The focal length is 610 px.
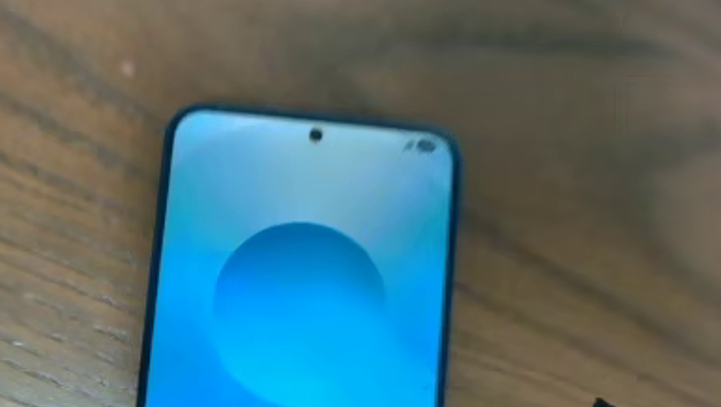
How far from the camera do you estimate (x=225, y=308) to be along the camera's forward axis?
14.4 centimetres

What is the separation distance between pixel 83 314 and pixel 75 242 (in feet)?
0.061

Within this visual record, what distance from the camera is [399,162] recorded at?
0.519 ft

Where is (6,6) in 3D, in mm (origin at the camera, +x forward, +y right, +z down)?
(152, -94, -53)

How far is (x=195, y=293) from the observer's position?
0.474ft

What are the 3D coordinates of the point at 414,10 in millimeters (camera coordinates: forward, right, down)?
(175, 14, -54)

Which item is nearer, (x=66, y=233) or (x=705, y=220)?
(x=66, y=233)

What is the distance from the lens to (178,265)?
0.145 m

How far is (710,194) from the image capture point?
0.187 m

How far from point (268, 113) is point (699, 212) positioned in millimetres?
125

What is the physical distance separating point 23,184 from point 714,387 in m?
0.197

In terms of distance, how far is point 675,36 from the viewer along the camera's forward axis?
0.624 feet

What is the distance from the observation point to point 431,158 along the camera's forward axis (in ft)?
0.524

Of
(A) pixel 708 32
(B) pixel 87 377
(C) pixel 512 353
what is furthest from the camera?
(A) pixel 708 32

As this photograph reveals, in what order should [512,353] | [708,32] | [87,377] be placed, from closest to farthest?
[87,377]
[512,353]
[708,32]

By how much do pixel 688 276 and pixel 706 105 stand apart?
0.050m

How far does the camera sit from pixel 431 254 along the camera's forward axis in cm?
15.5

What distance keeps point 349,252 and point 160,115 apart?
62 millimetres

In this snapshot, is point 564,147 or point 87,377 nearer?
point 87,377

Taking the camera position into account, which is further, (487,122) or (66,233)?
(487,122)

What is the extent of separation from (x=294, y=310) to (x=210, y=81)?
65 mm

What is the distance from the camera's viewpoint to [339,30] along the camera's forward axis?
0.170m

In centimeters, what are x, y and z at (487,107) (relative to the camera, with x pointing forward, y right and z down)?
(17.6, 3.5, -2.6)
